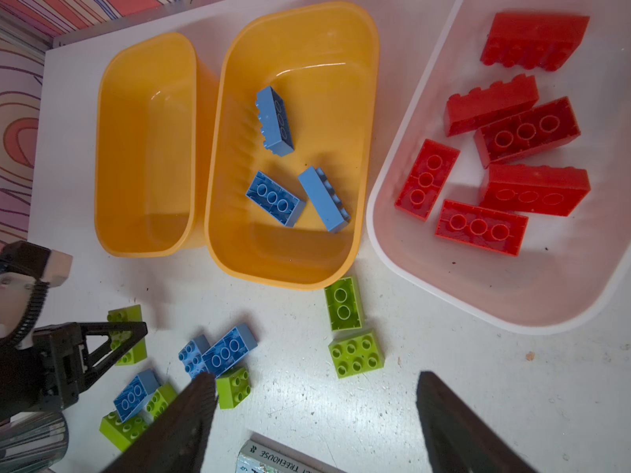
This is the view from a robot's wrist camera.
[request] Please compare the white tub at x=481, y=295 and the point at x=215, y=298 and say which is nearer to the camera.
[reply] The white tub at x=481, y=295
[request] Please compare the point at x=594, y=323 and the point at x=154, y=360 and say which is nearer to the camera.
[reply] The point at x=594, y=323
[request] Please compare the point at x=531, y=27 and the point at x=42, y=215 and say which is nearer to the camera.
[reply] The point at x=531, y=27
[request] Please compare the point at x=133, y=190 and the point at x=248, y=395 and say which is nearer to the camera.
[reply] The point at x=248, y=395
[request] Judging from the image, how far is the white tub at x=481, y=295 from the point at x=42, y=215? No need to be exact. Don't use digits.
[reply] Twenty-eight inches
